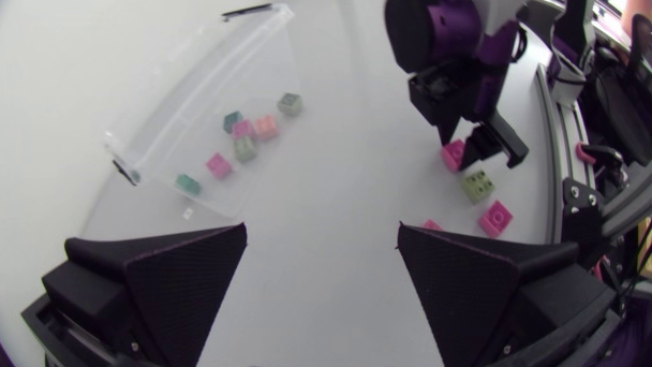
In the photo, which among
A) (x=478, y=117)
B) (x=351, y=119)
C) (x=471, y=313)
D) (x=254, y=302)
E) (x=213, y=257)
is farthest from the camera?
(x=351, y=119)

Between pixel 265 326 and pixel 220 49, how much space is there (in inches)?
17.23

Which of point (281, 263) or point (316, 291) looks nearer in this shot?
point (316, 291)

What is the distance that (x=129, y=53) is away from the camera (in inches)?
16.07

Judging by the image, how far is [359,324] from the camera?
231 mm

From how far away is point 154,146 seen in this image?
169 millimetres

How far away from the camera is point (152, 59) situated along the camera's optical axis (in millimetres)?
482

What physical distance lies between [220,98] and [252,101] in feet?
0.180

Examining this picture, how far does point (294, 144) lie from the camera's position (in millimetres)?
368

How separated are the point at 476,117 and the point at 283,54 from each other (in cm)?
26.0

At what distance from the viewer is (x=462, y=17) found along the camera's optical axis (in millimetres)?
122

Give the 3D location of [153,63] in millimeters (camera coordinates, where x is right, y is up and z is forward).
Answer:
(-481, 325, 491)

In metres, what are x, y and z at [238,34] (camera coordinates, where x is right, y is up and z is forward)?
(-0.144, 0.242, 0.327)

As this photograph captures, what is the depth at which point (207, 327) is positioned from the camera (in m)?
0.068

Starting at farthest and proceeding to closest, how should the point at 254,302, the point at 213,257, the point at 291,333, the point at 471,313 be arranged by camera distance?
1. the point at 254,302
2. the point at 291,333
3. the point at 213,257
4. the point at 471,313

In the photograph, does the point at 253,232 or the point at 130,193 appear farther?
the point at 130,193

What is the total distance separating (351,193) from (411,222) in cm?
8.4

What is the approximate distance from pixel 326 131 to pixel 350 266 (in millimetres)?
203

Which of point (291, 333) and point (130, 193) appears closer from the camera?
point (291, 333)

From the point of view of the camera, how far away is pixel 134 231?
361mm

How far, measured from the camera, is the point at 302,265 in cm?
27.7

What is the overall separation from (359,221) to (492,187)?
0.564ft

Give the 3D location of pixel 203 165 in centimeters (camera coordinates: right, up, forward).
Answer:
(-13.5, 1.8, 24.2)
